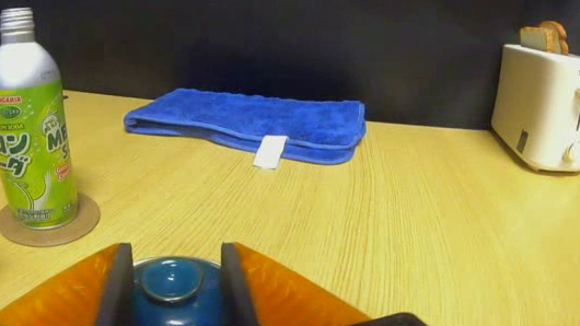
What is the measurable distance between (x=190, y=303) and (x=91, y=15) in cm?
66.5

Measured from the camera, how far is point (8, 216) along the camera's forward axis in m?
0.239

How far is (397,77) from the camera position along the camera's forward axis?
0.549 m

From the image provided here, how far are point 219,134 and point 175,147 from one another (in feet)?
0.227

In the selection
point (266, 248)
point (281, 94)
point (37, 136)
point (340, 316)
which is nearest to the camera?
point (340, 316)

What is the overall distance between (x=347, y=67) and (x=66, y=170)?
45.5 centimetres

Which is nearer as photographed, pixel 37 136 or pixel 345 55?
pixel 37 136

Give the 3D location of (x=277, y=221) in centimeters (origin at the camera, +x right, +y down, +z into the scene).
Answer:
(-0.9, 6.1, 32.3)

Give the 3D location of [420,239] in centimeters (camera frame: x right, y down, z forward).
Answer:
(12.2, 8.1, 30.0)

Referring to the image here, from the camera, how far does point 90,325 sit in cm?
8.1

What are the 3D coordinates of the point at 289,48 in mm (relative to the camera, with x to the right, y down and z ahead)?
(5, -208, 547)

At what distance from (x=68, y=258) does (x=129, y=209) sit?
0.095 metres

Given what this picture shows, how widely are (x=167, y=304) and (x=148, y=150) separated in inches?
14.39

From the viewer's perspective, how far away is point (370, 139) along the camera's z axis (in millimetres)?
541

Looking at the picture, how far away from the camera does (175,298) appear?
0.400 ft

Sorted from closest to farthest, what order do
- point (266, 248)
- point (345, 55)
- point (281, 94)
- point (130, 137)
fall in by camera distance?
point (266, 248), point (130, 137), point (345, 55), point (281, 94)

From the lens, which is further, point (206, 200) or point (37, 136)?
point (206, 200)

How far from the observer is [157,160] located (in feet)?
1.375

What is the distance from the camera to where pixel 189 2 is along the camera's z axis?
515mm

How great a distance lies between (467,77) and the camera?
0.524 metres

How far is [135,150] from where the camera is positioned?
1.447 feet

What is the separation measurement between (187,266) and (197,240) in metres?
0.149

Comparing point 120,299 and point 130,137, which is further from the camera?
point 130,137
